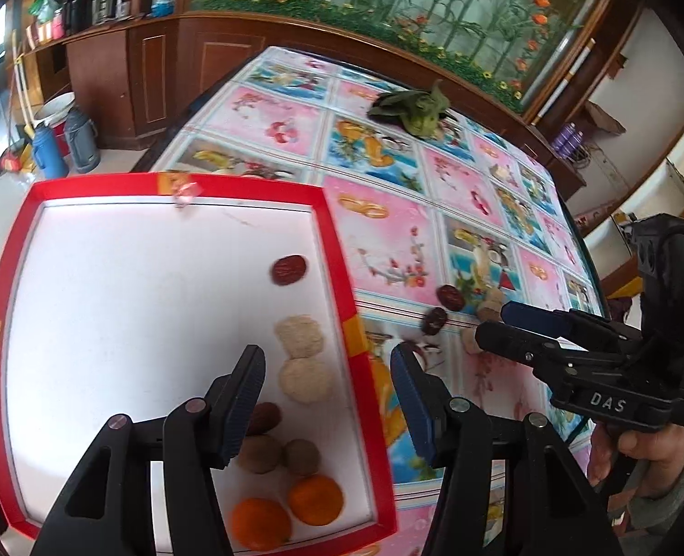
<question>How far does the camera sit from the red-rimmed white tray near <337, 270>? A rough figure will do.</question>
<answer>20cm</answer>
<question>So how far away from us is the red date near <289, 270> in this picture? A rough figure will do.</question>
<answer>19cm</answer>
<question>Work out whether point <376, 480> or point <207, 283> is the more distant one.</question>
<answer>Point <207, 283></answer>
